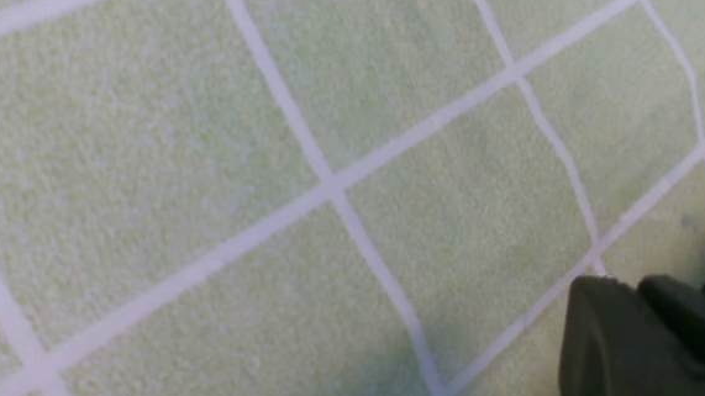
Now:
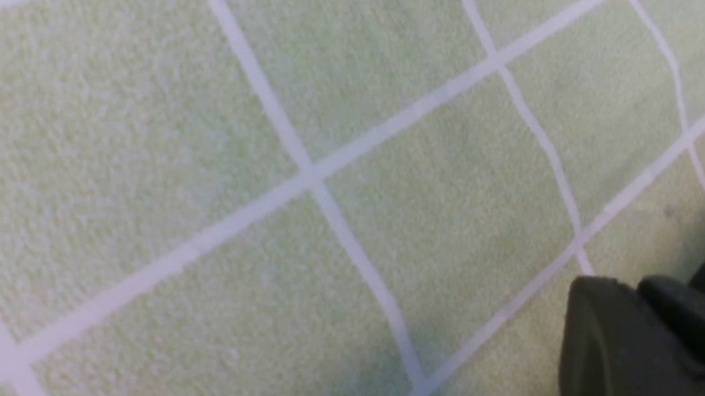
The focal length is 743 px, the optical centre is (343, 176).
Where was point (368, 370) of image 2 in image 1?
[387, 379]
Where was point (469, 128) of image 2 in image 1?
[487, 139]
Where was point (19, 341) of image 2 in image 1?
[48, 349]
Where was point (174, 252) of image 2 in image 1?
[199, 262]
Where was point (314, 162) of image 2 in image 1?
[334, 173]
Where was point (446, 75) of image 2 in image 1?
[464, 87]
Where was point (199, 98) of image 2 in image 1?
[223, 110]
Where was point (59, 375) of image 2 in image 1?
[88, 382]
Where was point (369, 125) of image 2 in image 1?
[389, 136]
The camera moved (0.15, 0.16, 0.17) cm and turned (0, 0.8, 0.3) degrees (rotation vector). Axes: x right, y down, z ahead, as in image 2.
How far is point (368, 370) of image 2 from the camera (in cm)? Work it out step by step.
In image 1: (387, 379)
Lens distortion: small
Corrected for the turn = (387, 379) rotated by (0, -0.8, -0.3) degrees = (378, 379)
Parallax in x = 378 - 368 = 10 px
Pixels from centre = 378 - 343 = 35 px
Depth = (focal length · move right - pixels from centre · move ahead) / parallax = (743 · 0.15 - 35 · 0.17) / 10 = (111.45 - 5.95) / 10 = 105.5 / 10 = 10.6 cm
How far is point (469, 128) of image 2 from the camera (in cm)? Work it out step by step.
In image 1: (487, 139)
Lens distortion: small
Corrected for the turn = (487, 139) rotated by (0, -0.8, -0.3) degrees = (476, 138)
Parallax in y = 138 - 128 = 10 px
Pixels from centre = 138 - 176 = -38 px
Depth = (focal length · move down - pixels from centre · move ahead) / parallax = (743 · 0.16 - (-38) · 0.17) / 10 = (118.88 - (-6.46)) / 10 = 125.34 / 10 = 12.5 cm
